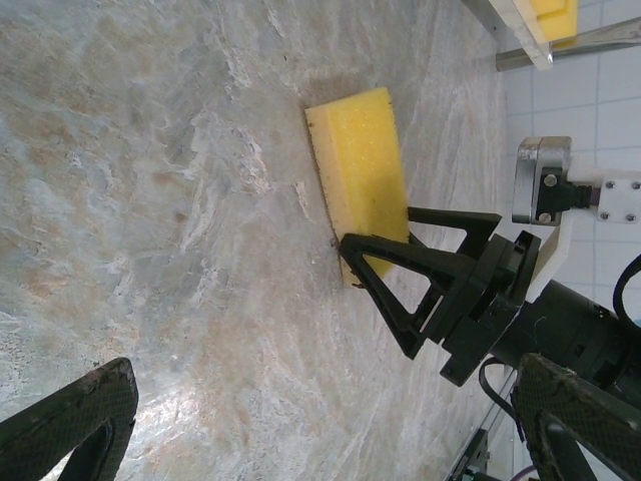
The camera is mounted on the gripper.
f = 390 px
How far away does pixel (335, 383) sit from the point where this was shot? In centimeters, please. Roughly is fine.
Looks like 26 centimeters.
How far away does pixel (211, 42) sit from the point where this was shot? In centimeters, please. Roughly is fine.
Looks like 17 centimeters.
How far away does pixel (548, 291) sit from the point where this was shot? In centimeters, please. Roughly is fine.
Looks like 21 centimeters.
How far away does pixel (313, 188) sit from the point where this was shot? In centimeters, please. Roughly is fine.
Looks like 23 centimeters.
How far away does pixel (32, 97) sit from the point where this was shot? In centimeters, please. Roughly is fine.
Looks like 12 centimeters.
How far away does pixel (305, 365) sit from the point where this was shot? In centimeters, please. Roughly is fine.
Looks like 23 centimeters.
